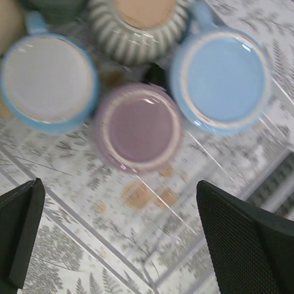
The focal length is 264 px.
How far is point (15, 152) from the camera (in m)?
0.343
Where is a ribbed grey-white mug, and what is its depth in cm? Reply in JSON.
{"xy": [139, 27], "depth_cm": 24.1}
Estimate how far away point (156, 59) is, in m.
0.274
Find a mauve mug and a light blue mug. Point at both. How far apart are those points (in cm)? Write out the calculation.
Mauve mug: at (138, 126), depth ≈ 23.3 cm
Light blue mug: at (221, 80), depth ≈ 24.5 cm
Offset in the image plane ≈ 9.0 cm
Depth offset = 24.5 - 23.3 = 1.2 cm
Total distance = sqrt(offset in the image plane^2 + depth offset^2) = sqrt(9.0^2 + 1.2^2) = 9.1 cm
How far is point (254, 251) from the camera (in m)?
0.082
